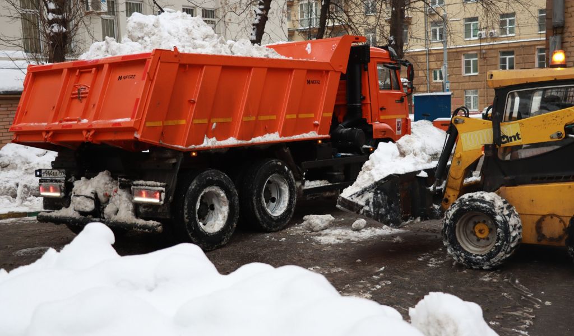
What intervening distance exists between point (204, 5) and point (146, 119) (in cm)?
1698

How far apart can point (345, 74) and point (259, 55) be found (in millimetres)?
2237

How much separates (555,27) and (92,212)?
439 inches

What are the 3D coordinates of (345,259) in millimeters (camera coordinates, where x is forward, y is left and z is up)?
(7160, -678, -1064)

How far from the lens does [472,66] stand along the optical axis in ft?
147

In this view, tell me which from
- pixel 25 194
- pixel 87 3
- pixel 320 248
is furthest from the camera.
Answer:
pixel 87 3

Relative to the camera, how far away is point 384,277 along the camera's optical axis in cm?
631

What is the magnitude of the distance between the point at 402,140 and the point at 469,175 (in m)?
1.59

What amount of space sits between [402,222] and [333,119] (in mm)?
4100

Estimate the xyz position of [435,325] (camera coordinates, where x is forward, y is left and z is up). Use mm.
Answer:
(2703, -656, -696)

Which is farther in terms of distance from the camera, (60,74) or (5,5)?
(5,5)

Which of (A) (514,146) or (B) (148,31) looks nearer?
(A) (514,146)

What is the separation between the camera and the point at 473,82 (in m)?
44.5

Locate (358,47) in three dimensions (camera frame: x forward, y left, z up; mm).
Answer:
(10641, -1241, 2087)

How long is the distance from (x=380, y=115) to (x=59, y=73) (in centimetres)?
552

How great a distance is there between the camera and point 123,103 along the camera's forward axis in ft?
23.7

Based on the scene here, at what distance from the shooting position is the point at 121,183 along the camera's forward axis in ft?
25.3

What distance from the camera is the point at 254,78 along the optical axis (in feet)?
27.4

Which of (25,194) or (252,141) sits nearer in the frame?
(252,141)

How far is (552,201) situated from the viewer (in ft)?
20.2

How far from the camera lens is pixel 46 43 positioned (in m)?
13.7

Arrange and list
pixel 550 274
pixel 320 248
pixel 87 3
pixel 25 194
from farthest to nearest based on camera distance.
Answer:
pixel 87 3
pixel 25 194
pixel 320 248
pixel 550 274

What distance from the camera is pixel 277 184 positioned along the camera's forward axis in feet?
30.5
